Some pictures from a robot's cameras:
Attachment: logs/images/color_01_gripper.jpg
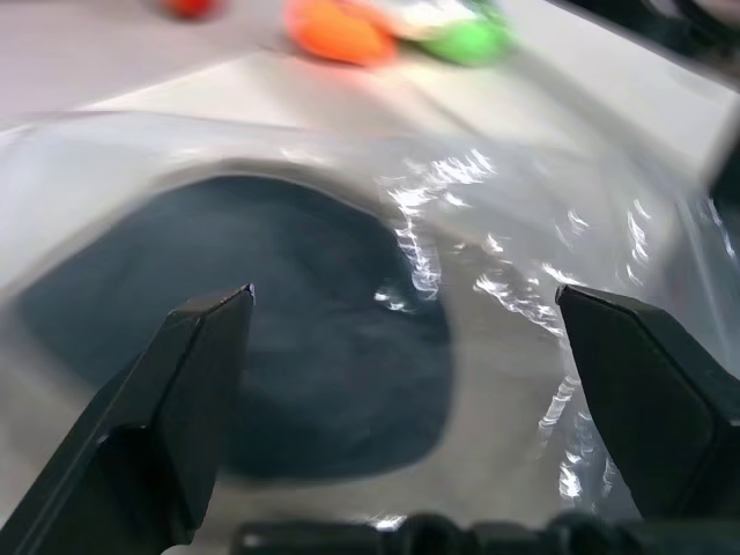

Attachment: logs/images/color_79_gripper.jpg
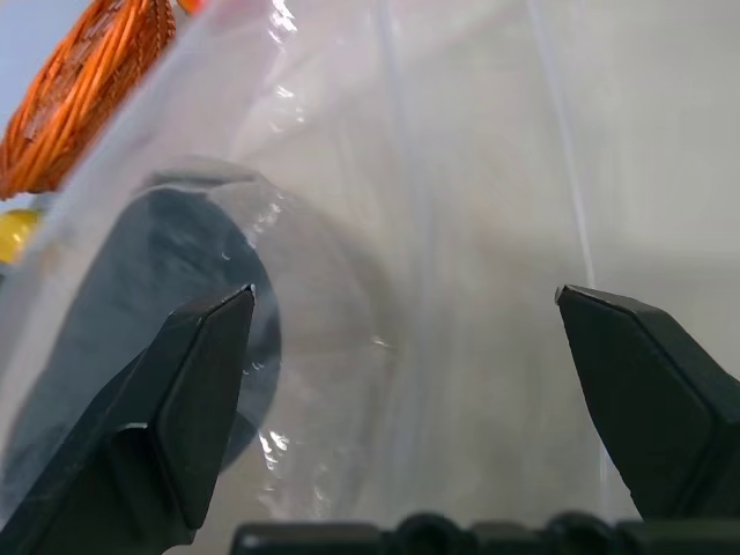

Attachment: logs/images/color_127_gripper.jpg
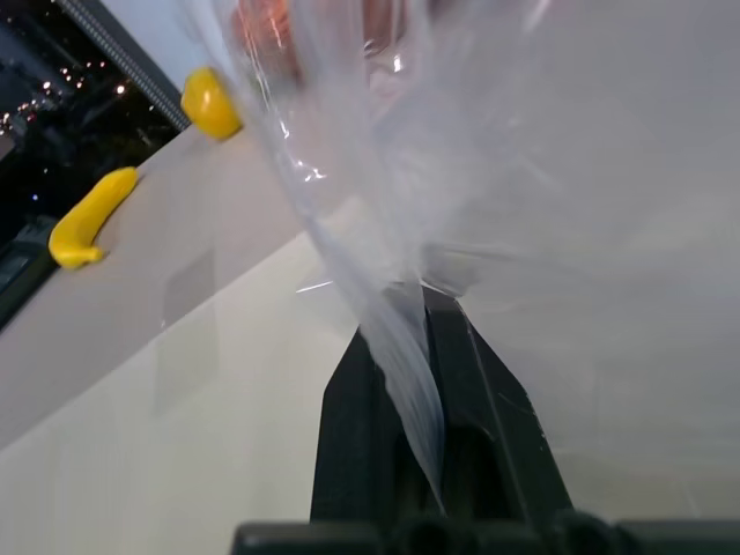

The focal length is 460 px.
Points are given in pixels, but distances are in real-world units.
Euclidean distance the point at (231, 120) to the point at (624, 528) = 45.2 cm.
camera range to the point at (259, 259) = 26.8 cm.
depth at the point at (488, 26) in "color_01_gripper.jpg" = 44.8 cm.
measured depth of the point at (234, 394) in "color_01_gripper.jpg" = 8.8 cm.
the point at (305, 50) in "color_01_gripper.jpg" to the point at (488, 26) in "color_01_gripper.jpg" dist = 18.2 cm.
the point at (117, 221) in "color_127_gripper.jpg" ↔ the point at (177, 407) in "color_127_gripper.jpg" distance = 34.1 cm.
